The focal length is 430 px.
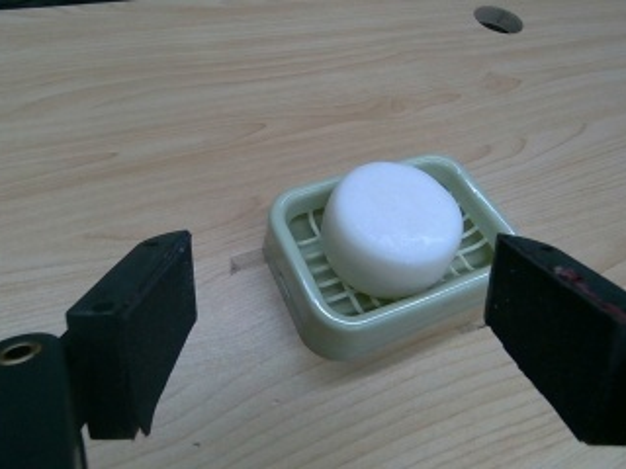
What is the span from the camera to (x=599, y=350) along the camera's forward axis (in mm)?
68

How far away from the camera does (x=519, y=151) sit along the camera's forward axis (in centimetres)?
31.5

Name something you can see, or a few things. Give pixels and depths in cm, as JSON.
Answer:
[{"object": "dish", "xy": [355, 331], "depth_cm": 18.5}]

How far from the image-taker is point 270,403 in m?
0.192

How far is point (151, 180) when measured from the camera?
252 mm

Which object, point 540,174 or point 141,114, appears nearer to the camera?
point 141,114

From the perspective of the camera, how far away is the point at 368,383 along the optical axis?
204mm

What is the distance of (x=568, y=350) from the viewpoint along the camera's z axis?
0.247ft

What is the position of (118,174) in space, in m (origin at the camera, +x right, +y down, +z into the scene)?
(-0.117, -0.036, 0.251)

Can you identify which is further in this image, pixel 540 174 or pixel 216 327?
pixel 540 174

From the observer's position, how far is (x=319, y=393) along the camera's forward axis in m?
0.198

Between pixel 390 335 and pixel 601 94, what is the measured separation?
320 mm

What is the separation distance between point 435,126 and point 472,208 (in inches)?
3.97

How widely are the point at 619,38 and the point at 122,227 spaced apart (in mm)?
502

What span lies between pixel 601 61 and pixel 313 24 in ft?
0.895

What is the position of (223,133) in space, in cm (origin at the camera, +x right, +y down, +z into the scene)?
(-6.0, -6.7, 28.3)

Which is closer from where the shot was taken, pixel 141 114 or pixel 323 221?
pixel 323 221

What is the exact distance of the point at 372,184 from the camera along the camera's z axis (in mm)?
205
